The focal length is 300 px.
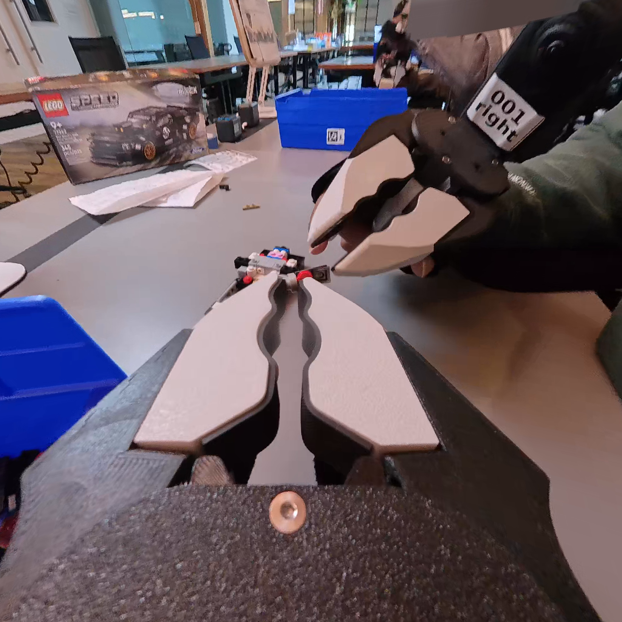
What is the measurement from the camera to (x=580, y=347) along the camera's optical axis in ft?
0.806

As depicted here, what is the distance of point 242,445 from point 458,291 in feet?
0.910

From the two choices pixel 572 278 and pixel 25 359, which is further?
pixel 572 278

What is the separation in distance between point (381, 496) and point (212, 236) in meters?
0.367

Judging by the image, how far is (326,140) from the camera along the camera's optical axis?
68.5 centimetres

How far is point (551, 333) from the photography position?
10.05 inches

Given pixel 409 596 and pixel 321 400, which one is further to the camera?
pixel 321 400

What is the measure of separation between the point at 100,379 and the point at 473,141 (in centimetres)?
26.5

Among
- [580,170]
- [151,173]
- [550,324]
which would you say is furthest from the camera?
[151,173]

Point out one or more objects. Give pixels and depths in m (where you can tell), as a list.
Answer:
- blue bin (9, 372): 0.136 m
- dark plate (321, 273)
- toy set box (119, 124): 0.494 m
- small brick-built car chassis (269, 261): 0.287 m
- grey table (150, 254): 0.340 m

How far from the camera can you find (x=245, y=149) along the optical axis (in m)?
0.709

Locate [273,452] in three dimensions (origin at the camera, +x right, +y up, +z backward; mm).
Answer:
(-23, -82, -179)

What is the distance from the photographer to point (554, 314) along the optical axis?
0.274m

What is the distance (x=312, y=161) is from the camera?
623mm

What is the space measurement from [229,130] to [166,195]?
424 millimetres

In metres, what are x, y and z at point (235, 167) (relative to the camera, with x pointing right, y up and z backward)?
(-0.150, 0.281, -0.576)

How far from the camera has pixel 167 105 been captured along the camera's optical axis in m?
0.523

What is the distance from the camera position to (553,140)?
81.8 centimetres
